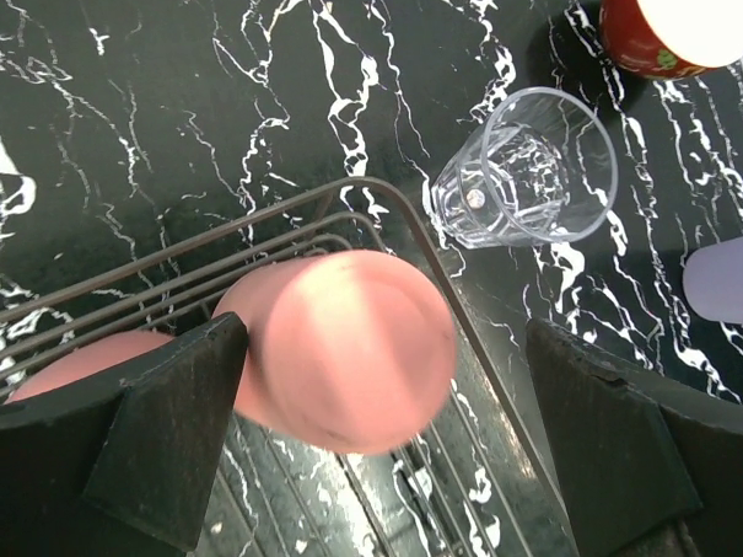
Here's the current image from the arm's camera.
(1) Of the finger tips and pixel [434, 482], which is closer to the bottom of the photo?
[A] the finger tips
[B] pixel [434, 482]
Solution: B
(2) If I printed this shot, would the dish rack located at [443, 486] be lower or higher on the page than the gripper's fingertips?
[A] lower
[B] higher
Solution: A
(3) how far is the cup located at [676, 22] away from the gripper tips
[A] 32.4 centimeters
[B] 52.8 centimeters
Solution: A
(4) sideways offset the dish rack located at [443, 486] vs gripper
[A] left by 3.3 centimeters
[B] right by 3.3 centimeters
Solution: B
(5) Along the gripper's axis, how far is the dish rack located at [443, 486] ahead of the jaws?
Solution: 0.9 centimeters.
